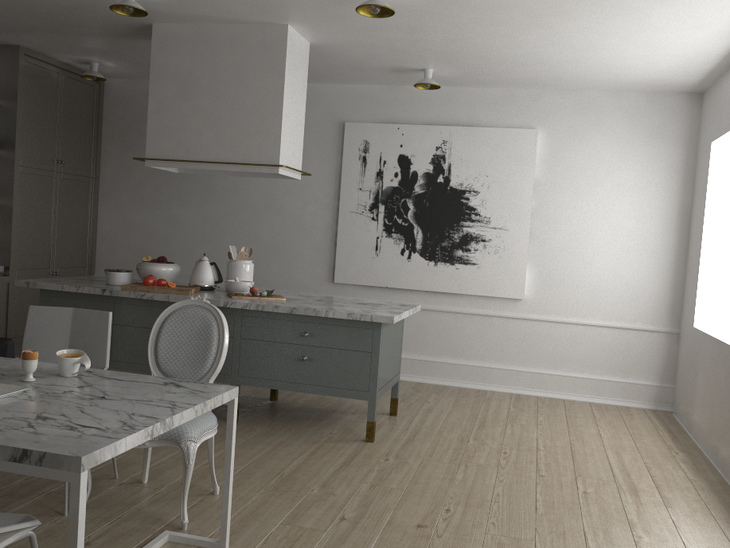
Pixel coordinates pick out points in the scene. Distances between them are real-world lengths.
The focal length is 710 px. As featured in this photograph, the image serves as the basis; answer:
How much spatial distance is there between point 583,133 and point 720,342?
6.57 feet

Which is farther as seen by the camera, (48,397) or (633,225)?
(633,225)

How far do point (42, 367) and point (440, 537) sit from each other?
63.6 inches

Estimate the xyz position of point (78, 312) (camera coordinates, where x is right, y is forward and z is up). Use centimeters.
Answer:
(-124, 308, -17)

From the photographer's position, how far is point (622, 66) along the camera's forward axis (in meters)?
4.60

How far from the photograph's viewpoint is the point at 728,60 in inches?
168

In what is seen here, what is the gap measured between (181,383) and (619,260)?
3.88m

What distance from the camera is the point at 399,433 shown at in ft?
13.6

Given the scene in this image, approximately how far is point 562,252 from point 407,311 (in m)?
1.84

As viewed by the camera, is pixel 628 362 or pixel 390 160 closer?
pixel 628 362

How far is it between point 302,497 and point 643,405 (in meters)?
3.27

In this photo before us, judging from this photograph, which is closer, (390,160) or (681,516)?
(681,516)

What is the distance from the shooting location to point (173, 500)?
9.56ft

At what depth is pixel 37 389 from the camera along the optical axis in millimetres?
2246

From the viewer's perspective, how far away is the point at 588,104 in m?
5.35

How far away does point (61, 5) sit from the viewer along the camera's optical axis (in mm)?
4250

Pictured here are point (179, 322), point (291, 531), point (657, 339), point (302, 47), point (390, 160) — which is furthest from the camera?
point (390, 160)

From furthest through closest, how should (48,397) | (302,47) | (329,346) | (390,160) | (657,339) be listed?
1. (390,160)
2. (657,339)
3. (302,47)
4. (329,346)
5. (48,397)

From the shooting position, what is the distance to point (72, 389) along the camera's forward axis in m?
2.29

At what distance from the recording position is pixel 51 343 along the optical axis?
3063mm

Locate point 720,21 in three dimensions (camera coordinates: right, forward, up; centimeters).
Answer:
(182, 359, 130)

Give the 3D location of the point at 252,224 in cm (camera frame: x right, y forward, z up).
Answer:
(-96, 605, 42)

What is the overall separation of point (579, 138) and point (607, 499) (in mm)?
3020
